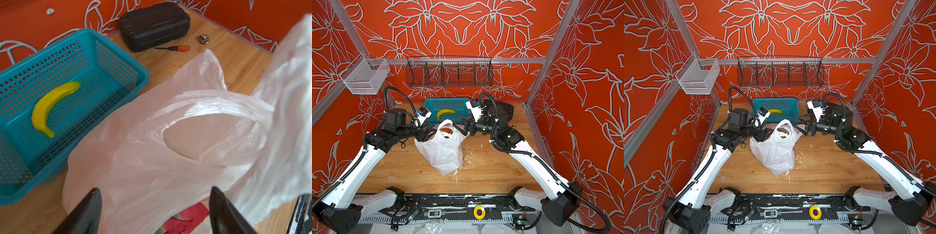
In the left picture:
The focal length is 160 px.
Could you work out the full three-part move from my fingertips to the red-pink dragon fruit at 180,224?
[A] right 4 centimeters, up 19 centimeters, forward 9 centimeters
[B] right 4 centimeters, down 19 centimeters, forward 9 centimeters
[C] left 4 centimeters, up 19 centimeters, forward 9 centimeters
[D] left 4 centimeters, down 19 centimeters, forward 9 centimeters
[B] right 4 centimeters, down 19 centimeters, forward 9 centimeters

